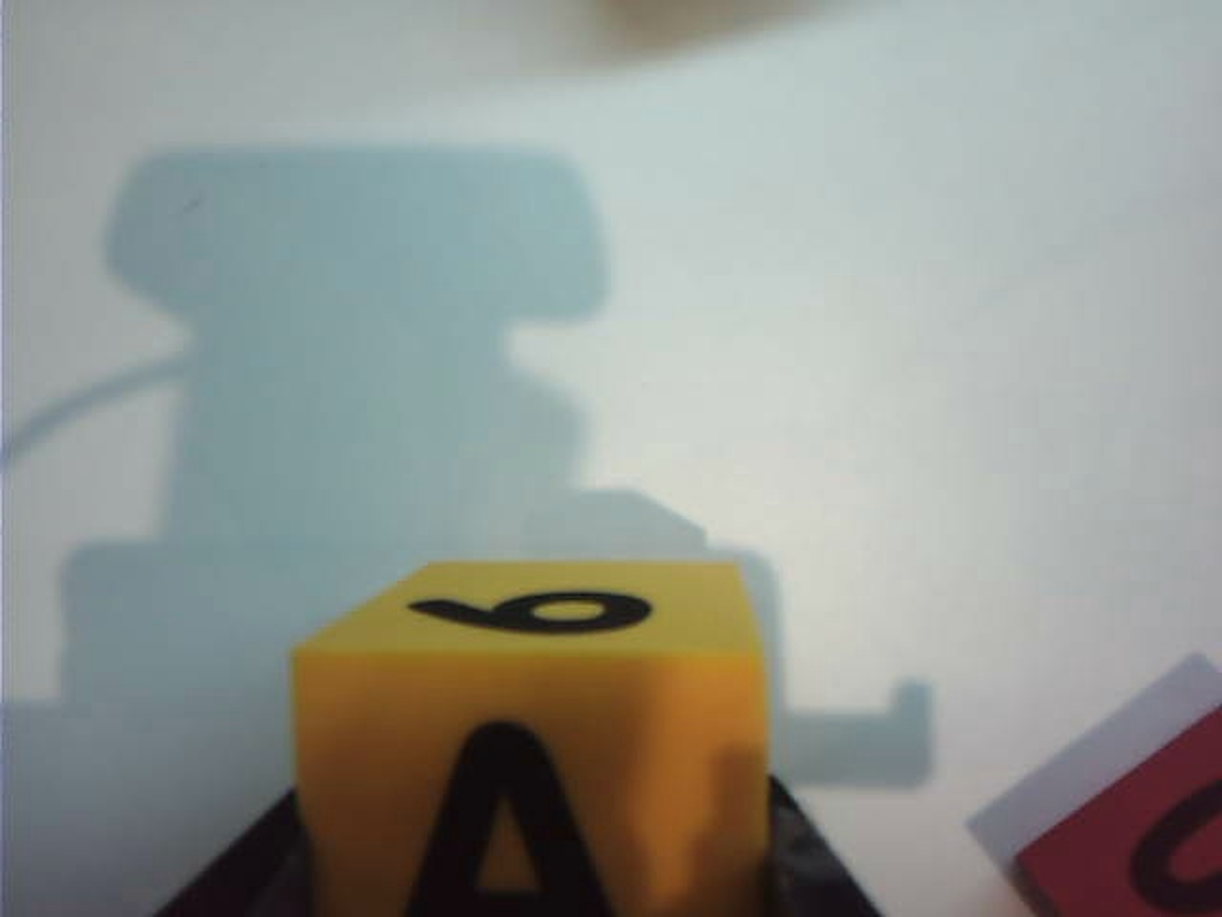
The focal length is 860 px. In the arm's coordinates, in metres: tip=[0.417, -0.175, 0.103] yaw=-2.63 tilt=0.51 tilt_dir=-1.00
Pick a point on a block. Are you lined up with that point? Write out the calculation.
Block: pixel (531, 736)
Where the gripper would land: (542, 808)
Gap right in the image ≈ 0.000 m
Gap up in the image ≈ 0.009 m
Image right, in the arm's axes = (cos(yaw), sin(yaw)) = (cos(-2.63), sin(-2.63)) = (-0.872, -0.490)
Image up, in the arm's axes = (-sin(yaw), cos(yaw)) = (0.490, -0.872)
Move = gap right × image right + gap up × image up = 0.000 × (-0.872, -0.490) + 0.009 × (0.490, -0.872) = (0.004, -0.008) m
New position = tip + move = (0.417, -0.175) + (0.004, -0.008) = (0.421, -0.183) m
Distance to move = √(0.004² + (-0.008)²) = 0.009 m
Lined up (within 0.02 m)? 0.009 < 0.02, so yes
